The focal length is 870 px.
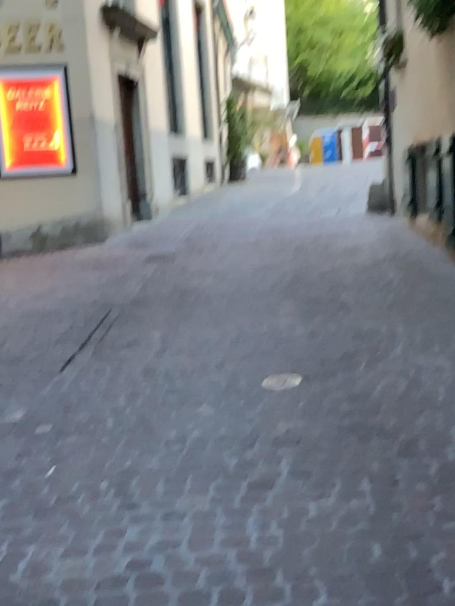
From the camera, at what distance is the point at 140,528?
296 cm

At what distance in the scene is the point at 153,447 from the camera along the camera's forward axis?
12.1 feet

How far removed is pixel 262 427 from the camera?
384 cm

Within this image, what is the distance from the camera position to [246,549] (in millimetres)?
2749

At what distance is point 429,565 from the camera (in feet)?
8.38

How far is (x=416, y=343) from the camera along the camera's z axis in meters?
4.68

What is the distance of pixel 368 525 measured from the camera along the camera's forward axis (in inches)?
112

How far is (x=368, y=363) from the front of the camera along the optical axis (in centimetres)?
451
